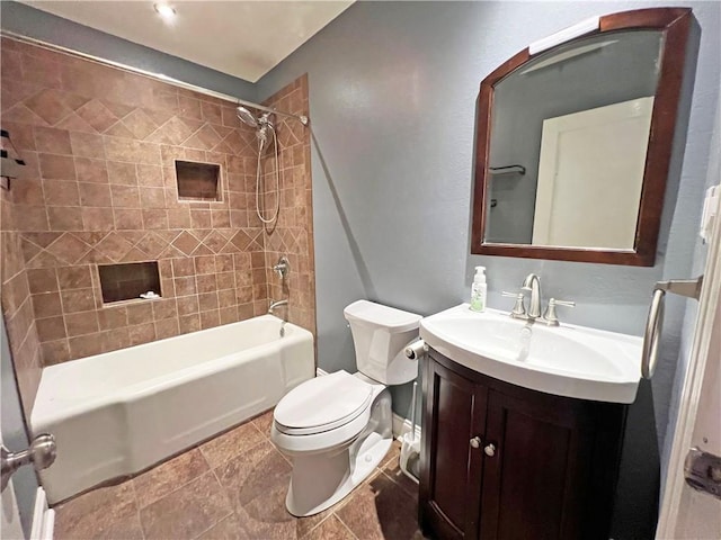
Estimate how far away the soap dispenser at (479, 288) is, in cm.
121.4
